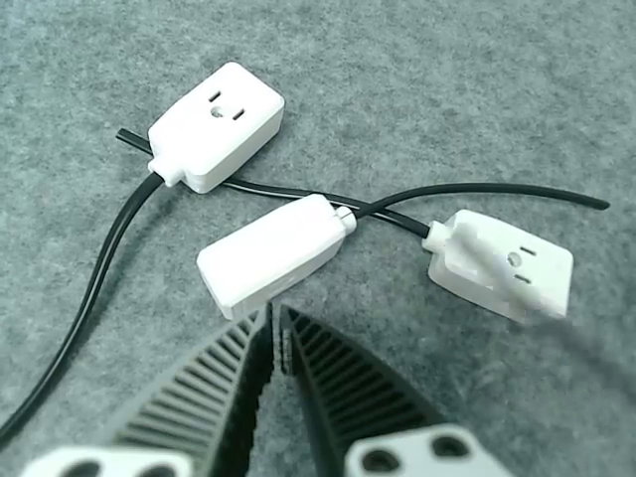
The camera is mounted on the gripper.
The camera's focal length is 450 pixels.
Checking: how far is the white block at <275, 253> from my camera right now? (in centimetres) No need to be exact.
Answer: roughly 13 cm
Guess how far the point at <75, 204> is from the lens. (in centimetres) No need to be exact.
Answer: roughly 14 cm
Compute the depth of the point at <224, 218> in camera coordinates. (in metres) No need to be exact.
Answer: roughly 0.15 m
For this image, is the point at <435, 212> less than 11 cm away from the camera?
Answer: no
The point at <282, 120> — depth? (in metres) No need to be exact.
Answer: roughly 0.16 m
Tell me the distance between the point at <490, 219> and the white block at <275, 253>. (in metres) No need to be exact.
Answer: roughly 0.07 m
